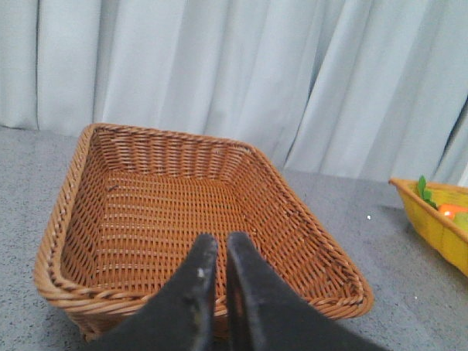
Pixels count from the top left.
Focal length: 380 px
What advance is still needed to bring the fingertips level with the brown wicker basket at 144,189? roughly 33.8 cm
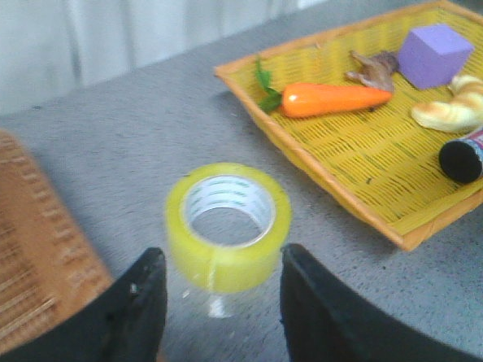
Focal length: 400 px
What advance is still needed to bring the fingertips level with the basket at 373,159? roughly 33.8 cm
